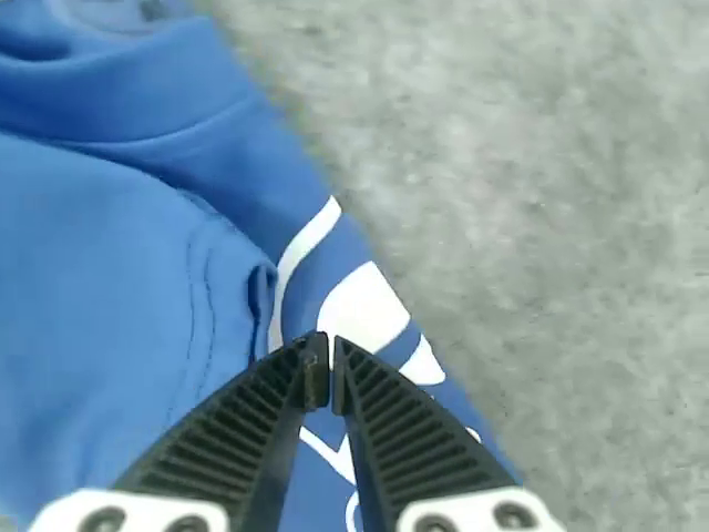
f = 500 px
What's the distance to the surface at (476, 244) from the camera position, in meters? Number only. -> 0.143
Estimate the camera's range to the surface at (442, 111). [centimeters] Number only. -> 13.3
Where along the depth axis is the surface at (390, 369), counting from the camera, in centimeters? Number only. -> 11.7
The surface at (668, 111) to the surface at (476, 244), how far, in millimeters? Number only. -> 65
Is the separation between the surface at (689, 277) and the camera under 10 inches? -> yes
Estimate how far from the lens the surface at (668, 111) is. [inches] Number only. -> 5.6
